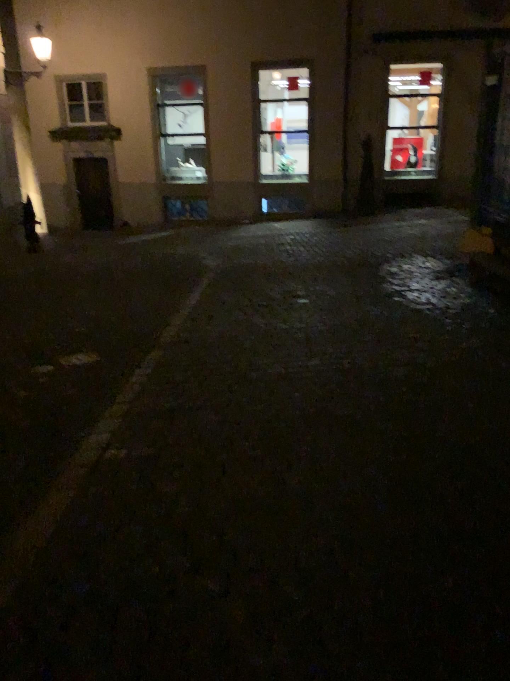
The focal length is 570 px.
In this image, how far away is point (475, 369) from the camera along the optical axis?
398cm

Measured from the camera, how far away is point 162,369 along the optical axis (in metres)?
4.51

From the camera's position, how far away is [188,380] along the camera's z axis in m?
4.24

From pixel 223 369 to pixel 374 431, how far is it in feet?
5.10

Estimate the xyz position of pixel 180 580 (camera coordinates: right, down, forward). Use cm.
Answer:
(-27, 90, 207)

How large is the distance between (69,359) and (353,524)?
3.18 metres

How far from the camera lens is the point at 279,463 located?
291 cm

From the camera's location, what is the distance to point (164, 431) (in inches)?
134

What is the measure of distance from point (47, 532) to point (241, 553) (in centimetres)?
88

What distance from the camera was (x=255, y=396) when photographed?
3830 millimetres

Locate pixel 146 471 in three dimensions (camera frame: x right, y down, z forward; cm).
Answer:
(-56, 71, 294)

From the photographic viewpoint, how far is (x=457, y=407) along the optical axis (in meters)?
3.41

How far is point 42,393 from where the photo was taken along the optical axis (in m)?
4.06

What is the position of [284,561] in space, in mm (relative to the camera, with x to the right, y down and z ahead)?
(116, 870, 2158)

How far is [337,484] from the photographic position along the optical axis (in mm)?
2660
